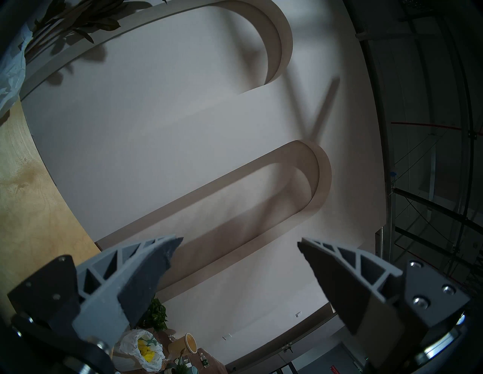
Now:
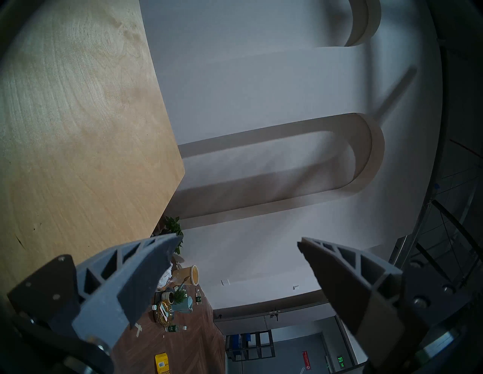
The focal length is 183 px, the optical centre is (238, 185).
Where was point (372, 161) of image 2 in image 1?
[323, 175]
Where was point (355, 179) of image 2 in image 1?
[314, 196]
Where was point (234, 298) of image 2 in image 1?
[241, 347]
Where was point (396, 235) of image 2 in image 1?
[372, 231]
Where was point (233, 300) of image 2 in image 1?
[241, 349]
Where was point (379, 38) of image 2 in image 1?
[295, 64]
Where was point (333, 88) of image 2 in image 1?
[264, 126]
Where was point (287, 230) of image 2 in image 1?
[268, 266]
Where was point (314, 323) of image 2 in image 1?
[331, 337]
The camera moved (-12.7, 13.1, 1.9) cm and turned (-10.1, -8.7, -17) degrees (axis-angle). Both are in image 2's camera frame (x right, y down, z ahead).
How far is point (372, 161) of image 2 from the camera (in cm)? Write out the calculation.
Same point in image 1: (323, 175)
Lens distortion: too large to triangulate
Depth ≈ 168.5 cm
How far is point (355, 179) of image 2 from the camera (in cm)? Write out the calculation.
Same point in image 1: (314, 196)
Lens distortion: too large to triangulate
Depth ≈ 184.3 cm
